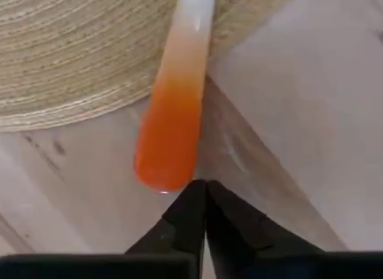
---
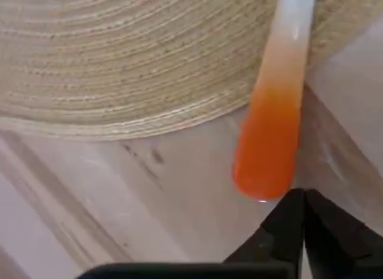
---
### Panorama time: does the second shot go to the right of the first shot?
no

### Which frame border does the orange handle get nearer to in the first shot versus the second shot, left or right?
left

